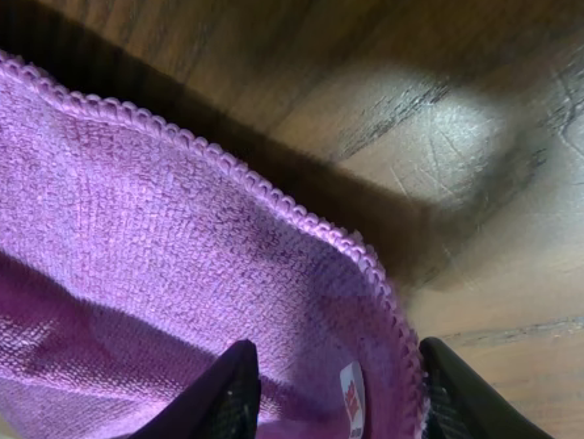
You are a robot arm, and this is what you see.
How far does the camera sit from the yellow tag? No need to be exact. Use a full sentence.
This photo doesn't show any yellow tag.

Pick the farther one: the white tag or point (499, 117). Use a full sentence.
From the camera's viewpoint, the farther of the white tag and point (499, 117) is the white tag.

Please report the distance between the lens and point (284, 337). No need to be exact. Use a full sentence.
The estimated depth of point (284, 337) from the camera is 5 inches.

